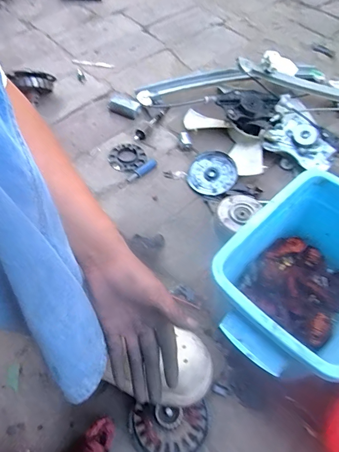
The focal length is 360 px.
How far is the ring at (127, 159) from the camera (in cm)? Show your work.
Endpoints: (107, 157), (147, 157)
Real size: about 8.4 cm
Size in pixels = 147 - 107 = 40 px
Depth = focal length * real size / size in pixels = 360 * 8.4 / 40 = 75.6 cm
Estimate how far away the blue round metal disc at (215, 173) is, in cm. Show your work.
Endpoints: (186, 175), (238, 175)
Real size: about 10.5 cm
Size in pixels = 238 - 186 = 52 px
Depth = focal length * real size / size in pixels = 360 * 10.5 / 52 = 72.7 cm
